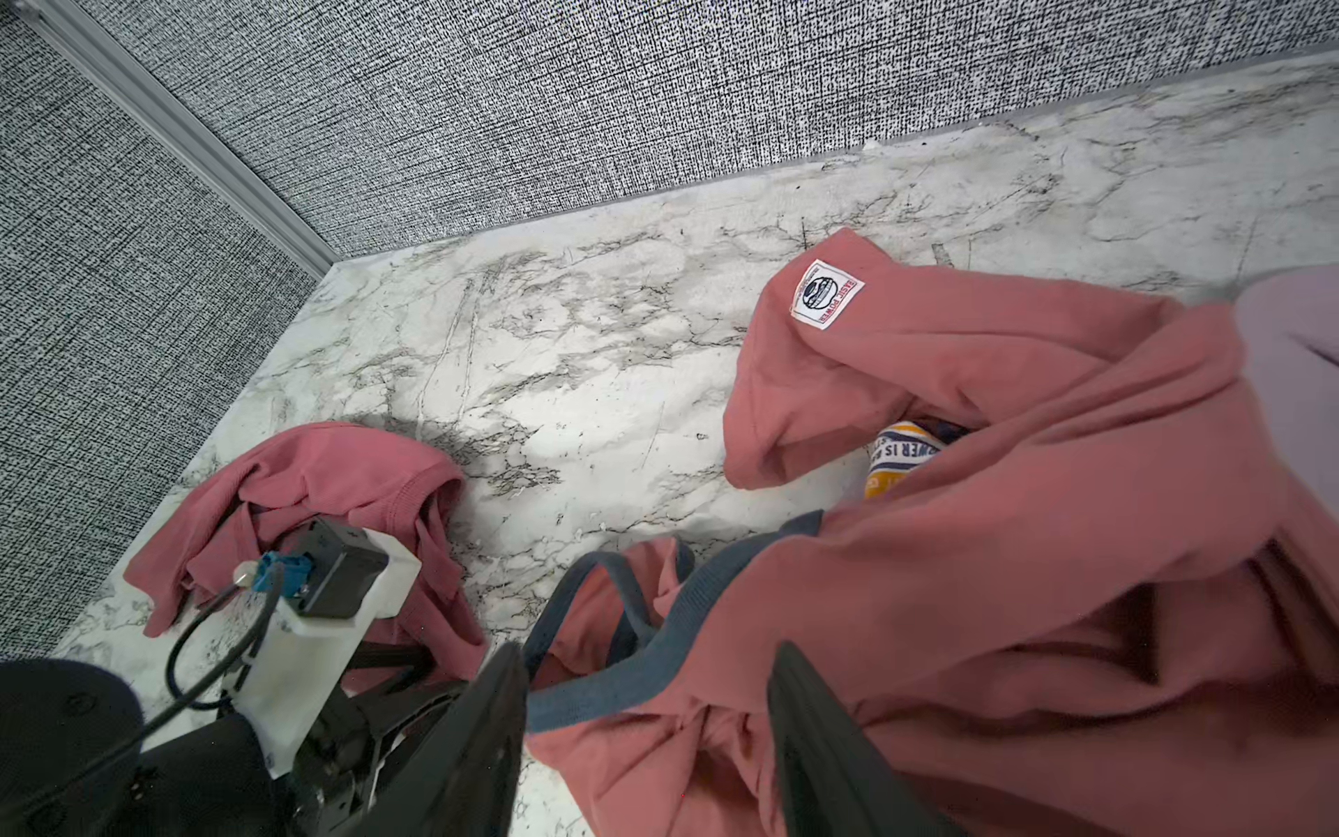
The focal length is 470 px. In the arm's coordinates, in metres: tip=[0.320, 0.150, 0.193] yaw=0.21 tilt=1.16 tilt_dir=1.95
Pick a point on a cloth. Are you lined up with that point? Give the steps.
Cloth: at (1062, 620)
Where the gripper would land if it went straight down: (733, 716)
Error right in the image ≈ 0.091 m
Error up in the image ≈ 0.012 m
Image right, in the arm's axes = (cos(yaw), sin(yaw)) = (cos(0.21), sin(0.21)) = (0.978, 0.208)
Image up, in the arm's axes = (-sin(yaw), cos(yaw)) = (-0.208, 0.978)
Move = error right · image right + error up · image up = 0.091 · (0.978, 0.208) + 0.012 · (-0.208, 0.978) = (0.087, 0.031) m
Target = tip + move = (0.320, 0.150) + (0.087, 0.031) = (0.407, 0.181) m
Distance to move = √(0.087² + 0.031²) = 0.092 m
Lined up (within 0.02 m)? 0.092 ≥ 0.02, so no
